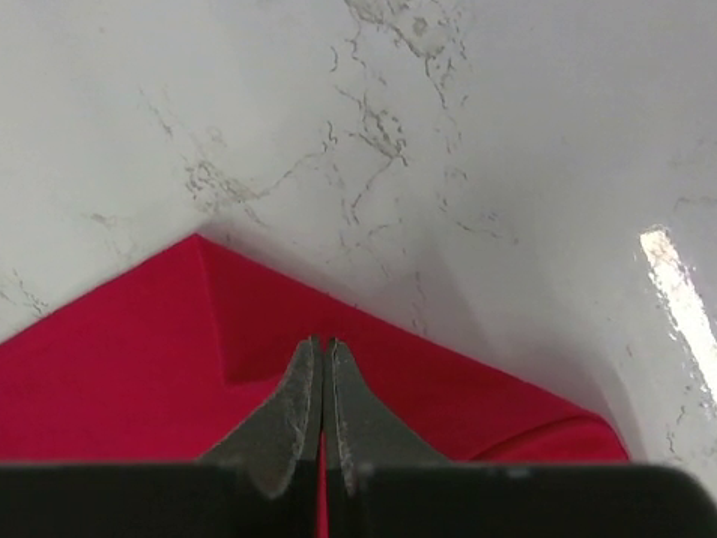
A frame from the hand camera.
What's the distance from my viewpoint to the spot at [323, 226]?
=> 19.4 cm
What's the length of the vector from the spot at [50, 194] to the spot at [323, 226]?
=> 12.4 cm
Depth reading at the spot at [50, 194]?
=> 23.6 cm
